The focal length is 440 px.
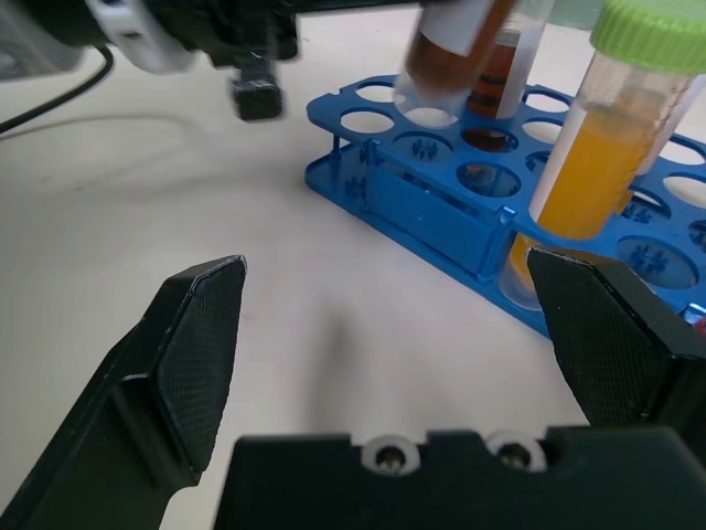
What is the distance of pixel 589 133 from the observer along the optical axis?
138 mm

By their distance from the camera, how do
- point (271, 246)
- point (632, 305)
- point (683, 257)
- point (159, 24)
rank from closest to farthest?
point (632, 305) → point (159, 24) → point (683, 257) → point (271, 246)

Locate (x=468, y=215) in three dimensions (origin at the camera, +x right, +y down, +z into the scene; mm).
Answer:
(50, -20, 185)

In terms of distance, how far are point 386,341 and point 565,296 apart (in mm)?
94

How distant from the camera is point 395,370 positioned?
0.17 metres

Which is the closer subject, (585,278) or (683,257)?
(585,278)

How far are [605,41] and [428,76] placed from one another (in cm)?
5.2

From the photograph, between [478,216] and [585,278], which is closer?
[585,278]

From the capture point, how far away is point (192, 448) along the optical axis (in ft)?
0.23

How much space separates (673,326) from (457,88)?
0.11m

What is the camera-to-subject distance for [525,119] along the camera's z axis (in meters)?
0.23

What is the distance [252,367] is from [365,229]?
0.10 m

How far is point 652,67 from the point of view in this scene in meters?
0.12

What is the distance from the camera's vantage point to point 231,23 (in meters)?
0.13

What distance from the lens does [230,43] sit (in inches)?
5.14

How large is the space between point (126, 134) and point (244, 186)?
95mm

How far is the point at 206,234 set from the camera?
21.2 centimetres

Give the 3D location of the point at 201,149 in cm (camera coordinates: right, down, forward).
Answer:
(-9.0, -6.9, 26.3)

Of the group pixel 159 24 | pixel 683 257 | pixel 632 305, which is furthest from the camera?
pixel 683 257

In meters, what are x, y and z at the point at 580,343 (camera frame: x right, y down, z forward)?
(0.044, 0.015, 0.083)

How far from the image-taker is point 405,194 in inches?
7.95

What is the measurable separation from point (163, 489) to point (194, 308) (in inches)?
1.14
